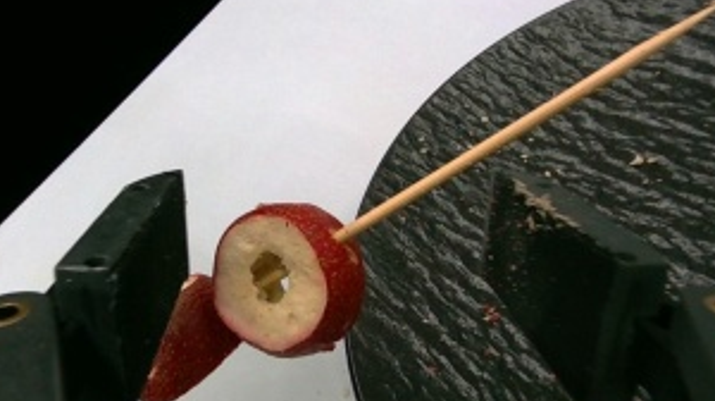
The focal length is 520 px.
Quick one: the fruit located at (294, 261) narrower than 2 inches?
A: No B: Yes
B
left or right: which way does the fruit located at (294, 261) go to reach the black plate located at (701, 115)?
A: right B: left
A
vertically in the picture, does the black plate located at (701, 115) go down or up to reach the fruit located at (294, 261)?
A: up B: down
B
